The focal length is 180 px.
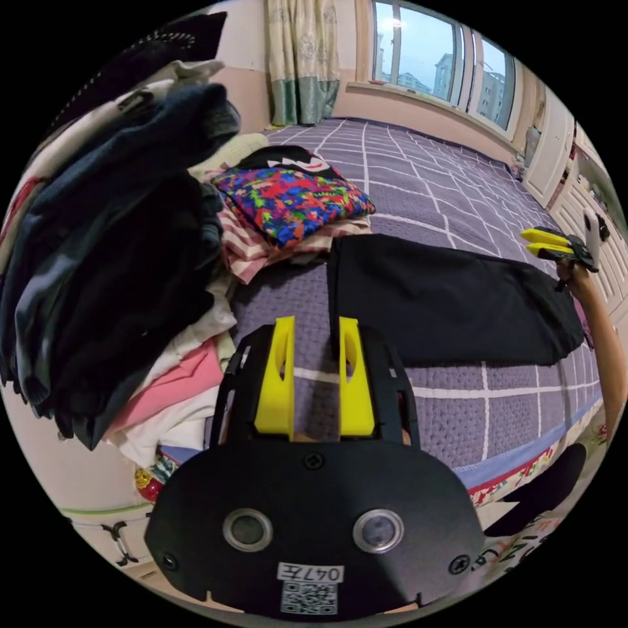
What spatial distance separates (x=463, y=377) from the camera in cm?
20.9

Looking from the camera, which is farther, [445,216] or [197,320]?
[445,216]

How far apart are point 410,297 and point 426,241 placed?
19.0cm

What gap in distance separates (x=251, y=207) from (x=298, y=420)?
0.28 metres

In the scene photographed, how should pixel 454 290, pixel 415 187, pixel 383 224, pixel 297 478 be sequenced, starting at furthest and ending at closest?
pixel 415 187 > pixel 383 224 > pixel 454 290 > pixel 297 478

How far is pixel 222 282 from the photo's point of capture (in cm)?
24.8

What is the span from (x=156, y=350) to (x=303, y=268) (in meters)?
0.24

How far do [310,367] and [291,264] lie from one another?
0.569ft

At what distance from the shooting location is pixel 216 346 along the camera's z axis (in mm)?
209

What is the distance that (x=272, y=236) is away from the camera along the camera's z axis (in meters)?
0.21

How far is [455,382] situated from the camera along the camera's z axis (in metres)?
0.21

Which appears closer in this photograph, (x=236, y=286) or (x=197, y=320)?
(x=197, y=320)

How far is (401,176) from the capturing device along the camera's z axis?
0.50 metres

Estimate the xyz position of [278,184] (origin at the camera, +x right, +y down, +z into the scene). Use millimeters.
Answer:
(-59, -206, 235)

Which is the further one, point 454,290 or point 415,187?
point 415,187

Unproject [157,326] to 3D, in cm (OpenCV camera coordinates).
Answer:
(-14.4, 0.6, 12.9)

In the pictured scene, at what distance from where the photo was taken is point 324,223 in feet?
0.76

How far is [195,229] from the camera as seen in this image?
0.363 feet

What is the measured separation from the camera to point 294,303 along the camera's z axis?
270mm

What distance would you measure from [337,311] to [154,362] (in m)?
0.24

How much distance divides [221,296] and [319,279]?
150mm

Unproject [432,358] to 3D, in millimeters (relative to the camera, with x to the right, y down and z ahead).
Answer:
(157, 54, 219)

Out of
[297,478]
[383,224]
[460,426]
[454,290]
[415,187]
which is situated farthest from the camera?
[415,187]
